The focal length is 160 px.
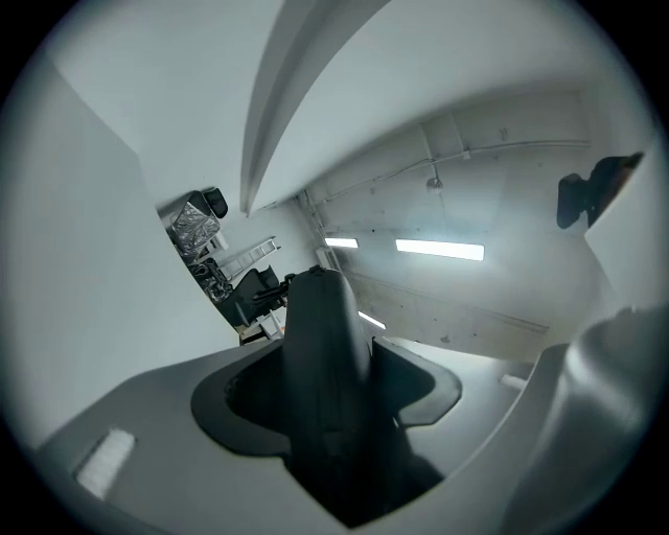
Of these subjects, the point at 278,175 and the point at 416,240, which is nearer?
the point at 278,175

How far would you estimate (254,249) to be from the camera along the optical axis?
4185 mm

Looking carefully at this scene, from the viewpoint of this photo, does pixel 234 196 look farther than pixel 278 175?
Yes

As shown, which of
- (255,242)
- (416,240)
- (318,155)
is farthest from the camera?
(255,242)

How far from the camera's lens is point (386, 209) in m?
2.618

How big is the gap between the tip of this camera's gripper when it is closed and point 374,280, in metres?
4.322

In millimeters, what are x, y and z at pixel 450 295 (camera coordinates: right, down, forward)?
(2183, 579, 2440)

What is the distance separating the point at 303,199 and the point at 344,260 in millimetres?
2228

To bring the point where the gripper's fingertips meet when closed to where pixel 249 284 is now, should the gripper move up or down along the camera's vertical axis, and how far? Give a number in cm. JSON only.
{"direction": "down", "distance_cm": 15.4}

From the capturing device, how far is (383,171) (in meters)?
2.041

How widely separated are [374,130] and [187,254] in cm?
209.3

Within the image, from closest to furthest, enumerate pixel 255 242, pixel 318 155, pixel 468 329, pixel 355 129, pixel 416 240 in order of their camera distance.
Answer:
pixel 355 129
pixel 318 155
pixel 416 240
pixel 468 329
pixel 255 242

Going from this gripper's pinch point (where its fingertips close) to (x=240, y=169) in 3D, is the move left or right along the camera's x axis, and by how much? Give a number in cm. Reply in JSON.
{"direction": "left", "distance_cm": 85.0}

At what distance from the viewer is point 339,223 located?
3.959 m

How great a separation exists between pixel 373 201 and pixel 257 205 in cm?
219.9

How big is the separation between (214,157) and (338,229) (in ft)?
11.495

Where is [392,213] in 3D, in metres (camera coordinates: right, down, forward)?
(1.080, -0.871, 2.564)

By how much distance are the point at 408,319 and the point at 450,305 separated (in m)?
1.540

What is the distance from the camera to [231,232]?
383.4 centimetres

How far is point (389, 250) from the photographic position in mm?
3152

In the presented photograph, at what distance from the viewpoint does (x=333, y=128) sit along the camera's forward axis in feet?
2.914

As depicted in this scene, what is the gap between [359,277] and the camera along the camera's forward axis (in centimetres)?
481.2

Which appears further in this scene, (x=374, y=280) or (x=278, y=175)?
(x=374, y=280)

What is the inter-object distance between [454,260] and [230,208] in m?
3.888

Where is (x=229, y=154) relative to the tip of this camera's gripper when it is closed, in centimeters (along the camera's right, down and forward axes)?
(-72.7, -83.6, 76.2)

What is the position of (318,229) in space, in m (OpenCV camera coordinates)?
(-0.364, -1.029, 4.632)

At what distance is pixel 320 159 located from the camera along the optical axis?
1614 mm
